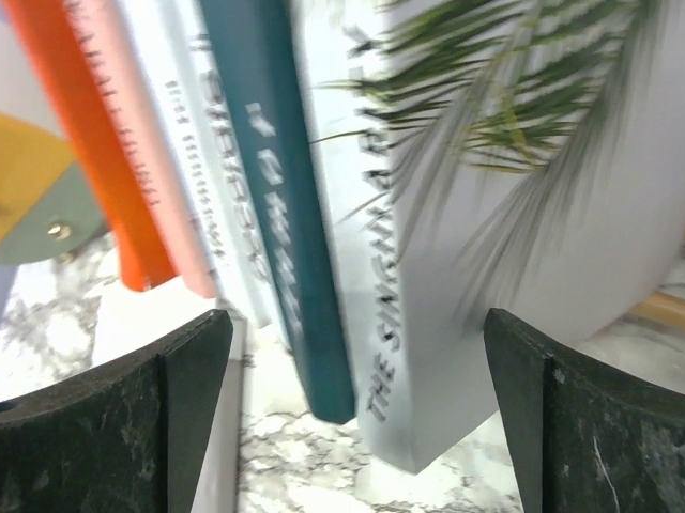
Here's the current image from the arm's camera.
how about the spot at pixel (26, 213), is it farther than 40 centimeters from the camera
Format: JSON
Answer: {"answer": true}
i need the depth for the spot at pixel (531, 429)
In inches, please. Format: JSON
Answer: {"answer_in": 4.1}
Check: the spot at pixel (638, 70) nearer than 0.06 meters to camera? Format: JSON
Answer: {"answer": false}
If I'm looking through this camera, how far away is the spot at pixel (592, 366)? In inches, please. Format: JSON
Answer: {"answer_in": 3.6}
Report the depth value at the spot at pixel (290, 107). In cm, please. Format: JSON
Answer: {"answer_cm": 12.1}
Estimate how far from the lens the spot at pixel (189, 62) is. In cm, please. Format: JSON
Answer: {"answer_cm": 15.9}
